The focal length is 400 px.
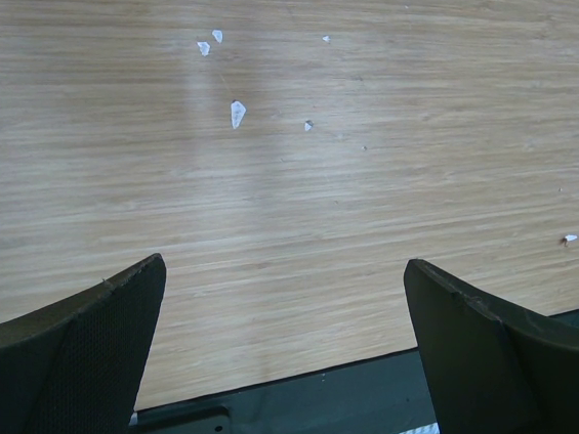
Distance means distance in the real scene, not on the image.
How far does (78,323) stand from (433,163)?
0.890 feet

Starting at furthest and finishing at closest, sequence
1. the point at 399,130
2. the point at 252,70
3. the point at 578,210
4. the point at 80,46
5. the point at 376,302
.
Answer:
the point at 578,210 → the point at 376,302 → the point at 399,130 → the point at 252,70 → the point at 80,46

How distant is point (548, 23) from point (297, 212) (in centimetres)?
22.8

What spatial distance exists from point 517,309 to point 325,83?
0.640 feet

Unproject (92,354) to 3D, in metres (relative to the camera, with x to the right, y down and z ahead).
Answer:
(-0.046, 0.032, 0.094)

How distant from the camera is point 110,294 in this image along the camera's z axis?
0.10 meters

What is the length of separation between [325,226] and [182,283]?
10.8 cm

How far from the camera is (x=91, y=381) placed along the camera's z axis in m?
0.09

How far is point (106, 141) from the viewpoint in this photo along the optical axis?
23.0cm

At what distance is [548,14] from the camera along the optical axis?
0.922 feet

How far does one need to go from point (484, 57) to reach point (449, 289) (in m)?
0.24

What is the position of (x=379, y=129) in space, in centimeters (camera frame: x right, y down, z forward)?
(6.3, -6.1, 27.7)

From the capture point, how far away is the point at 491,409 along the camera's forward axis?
8.6 cm

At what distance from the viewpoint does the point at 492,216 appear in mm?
341

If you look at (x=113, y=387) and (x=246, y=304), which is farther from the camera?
(x=246, y=304)

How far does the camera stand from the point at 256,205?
273mm

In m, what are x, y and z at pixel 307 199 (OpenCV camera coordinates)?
(0.013, -0.013, 0.282)

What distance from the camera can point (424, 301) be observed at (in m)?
0.13

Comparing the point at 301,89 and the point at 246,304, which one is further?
the point at 246,304

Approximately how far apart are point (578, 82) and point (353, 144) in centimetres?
19.9

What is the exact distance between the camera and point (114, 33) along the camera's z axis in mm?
211

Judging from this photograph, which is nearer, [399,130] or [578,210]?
[399,130]

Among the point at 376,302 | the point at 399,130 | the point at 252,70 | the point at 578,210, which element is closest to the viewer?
the point at 252,70
